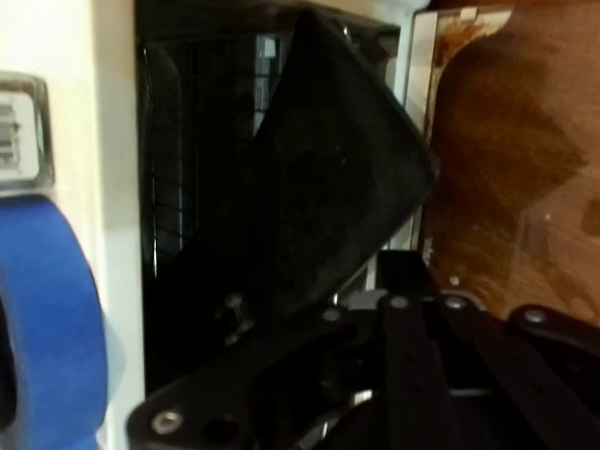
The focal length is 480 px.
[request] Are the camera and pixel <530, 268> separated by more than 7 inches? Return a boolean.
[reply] true
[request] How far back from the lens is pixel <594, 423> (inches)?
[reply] about 3.0 inches
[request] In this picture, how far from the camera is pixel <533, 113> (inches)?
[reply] about 9.8 inches
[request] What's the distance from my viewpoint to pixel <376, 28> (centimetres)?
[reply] about 26.1 centimetres
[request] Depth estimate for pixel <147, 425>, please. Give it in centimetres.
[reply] about 8.4 centimetres
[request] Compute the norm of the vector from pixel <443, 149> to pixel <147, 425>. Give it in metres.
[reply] about 0.245 metres
